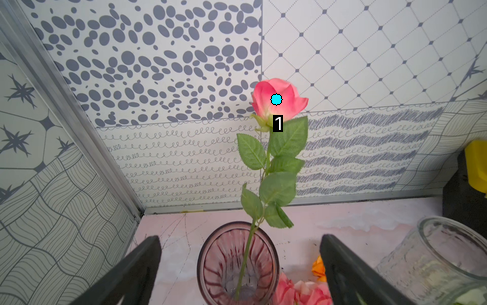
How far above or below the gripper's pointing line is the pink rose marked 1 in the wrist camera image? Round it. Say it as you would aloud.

up: five centimetres

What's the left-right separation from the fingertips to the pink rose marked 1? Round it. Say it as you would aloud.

right: four centimetres

